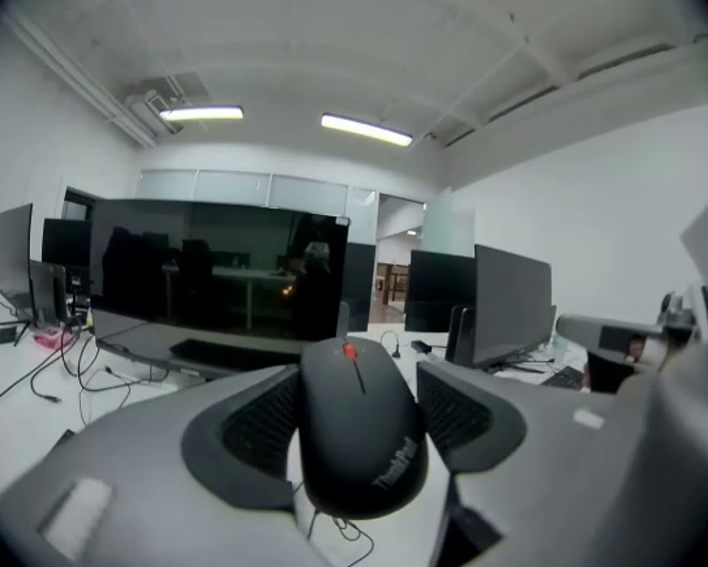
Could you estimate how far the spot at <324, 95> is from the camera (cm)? Around 214.4 centimeters.
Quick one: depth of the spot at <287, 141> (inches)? Estimated at 97.0 inches.
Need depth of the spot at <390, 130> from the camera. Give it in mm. The spot at <390, 130> sits about 1987 millimeters away.
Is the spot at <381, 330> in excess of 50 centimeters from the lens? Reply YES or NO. YES
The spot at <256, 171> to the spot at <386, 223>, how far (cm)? Looks like 224.2 centimeters.
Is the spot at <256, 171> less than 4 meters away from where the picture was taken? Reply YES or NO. YES
